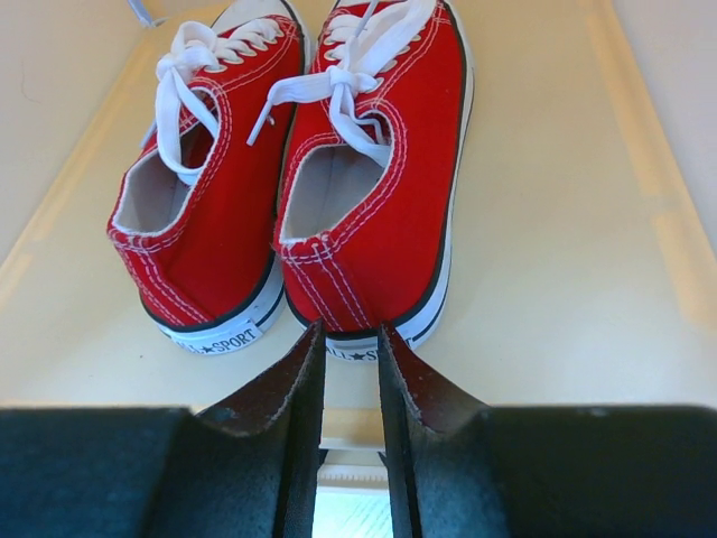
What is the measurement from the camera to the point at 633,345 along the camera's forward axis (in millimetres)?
152

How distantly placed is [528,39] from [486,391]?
215mm

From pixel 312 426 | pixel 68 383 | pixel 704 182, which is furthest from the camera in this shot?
pixel 68 383

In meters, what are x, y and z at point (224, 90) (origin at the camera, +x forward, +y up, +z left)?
(0.183, 0.076, 0.056)

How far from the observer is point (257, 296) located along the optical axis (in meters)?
0.180

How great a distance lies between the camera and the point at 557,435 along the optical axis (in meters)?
0.033

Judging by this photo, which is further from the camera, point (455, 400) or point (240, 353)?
point (240, 353)

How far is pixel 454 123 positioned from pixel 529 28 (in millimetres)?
128

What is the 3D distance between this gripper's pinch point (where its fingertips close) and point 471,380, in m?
0.048

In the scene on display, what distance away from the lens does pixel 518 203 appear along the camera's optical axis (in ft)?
0.643

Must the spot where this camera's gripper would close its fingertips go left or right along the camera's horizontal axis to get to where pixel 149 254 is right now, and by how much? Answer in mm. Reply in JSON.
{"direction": "left", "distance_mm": 65}

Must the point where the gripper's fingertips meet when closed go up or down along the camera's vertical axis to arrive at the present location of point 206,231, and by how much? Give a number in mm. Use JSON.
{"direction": "up", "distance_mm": 34}

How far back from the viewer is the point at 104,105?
324 mm

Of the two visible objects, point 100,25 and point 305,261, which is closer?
point 305,261

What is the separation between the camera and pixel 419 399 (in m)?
0.083

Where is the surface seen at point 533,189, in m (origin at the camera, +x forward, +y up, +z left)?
(0.198, 0.036, -0.080)

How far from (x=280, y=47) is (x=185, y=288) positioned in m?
0.144

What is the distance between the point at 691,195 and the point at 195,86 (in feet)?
0.692

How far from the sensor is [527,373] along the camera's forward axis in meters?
0.155

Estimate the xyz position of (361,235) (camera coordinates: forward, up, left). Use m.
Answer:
(0.124, 0.010, -0.001)

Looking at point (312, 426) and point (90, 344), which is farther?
point (90, 344)

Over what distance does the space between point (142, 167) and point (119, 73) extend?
23.5cm

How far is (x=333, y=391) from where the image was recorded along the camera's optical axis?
6.61 inches

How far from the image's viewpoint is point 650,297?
0.523ft

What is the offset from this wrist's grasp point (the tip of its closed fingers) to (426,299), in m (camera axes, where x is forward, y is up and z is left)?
(0.005, 0.010, -0.026)

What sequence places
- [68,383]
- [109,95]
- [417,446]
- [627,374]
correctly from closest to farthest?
[417,446] → [627,374] → [68,383] → [109,95]

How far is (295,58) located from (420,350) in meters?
0.166
